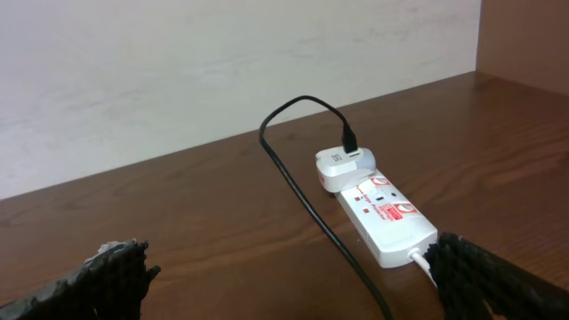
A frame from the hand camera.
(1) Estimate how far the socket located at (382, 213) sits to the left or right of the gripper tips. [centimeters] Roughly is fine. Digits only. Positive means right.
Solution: 10
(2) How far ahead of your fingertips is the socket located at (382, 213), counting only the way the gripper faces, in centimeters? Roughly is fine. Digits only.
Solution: 18
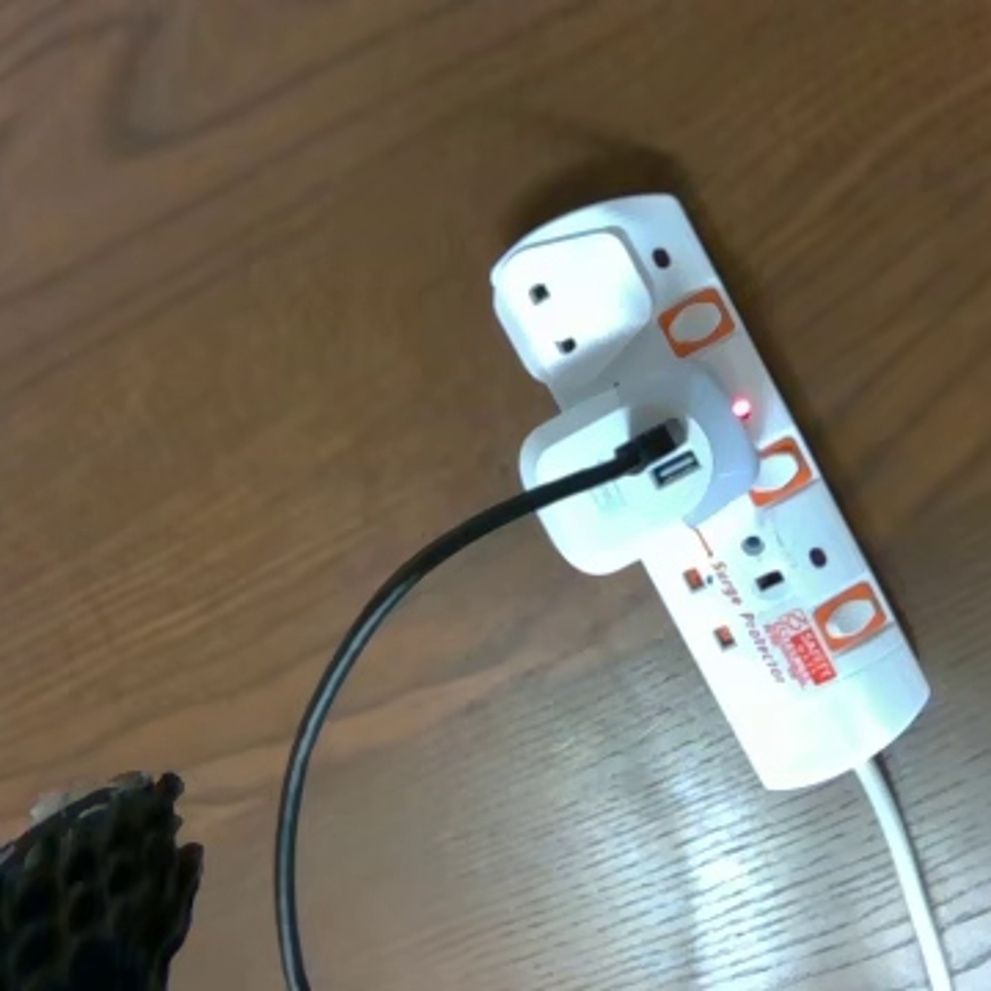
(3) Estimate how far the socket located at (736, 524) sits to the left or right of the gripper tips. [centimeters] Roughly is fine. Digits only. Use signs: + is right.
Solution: 5
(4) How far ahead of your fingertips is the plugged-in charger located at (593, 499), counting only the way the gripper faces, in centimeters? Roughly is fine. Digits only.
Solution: 17
